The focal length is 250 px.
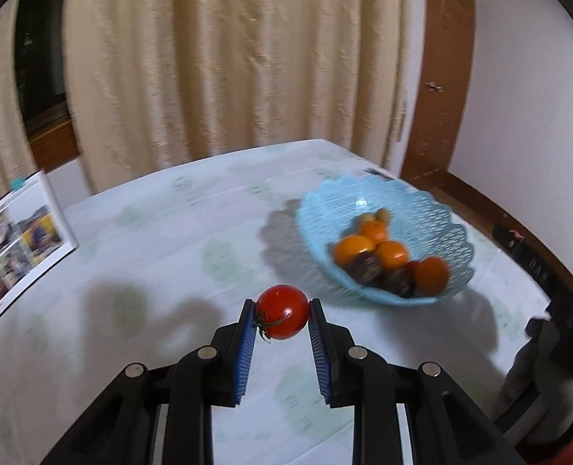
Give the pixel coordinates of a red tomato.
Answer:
(284, 312)

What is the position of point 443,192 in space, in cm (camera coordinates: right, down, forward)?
(157.3, -41.6, 207.6)

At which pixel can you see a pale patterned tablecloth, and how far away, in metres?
(165, 240), 0.301 metres

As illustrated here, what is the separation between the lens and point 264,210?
357mm

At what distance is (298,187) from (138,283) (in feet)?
0.937

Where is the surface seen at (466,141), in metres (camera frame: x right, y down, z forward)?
(1.716, -0.888, 1.755)

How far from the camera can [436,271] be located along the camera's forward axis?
0.663 feet

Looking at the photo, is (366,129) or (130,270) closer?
(130,270)

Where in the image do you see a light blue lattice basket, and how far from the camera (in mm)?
(436, 208), 294 mm

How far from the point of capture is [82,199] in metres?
0.548

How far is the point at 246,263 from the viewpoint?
0.909 ft

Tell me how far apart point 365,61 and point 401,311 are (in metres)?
0.915

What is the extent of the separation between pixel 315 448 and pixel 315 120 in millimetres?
861

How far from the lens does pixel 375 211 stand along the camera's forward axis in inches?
13.23

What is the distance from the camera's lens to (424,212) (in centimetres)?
30.7

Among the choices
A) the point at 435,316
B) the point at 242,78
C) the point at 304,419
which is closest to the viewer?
the point at 304,419

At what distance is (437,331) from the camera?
20.6cm

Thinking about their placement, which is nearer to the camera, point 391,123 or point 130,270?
point 130,270

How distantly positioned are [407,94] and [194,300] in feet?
4.801

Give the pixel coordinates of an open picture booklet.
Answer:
(10, 248)

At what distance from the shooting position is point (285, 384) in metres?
0.173
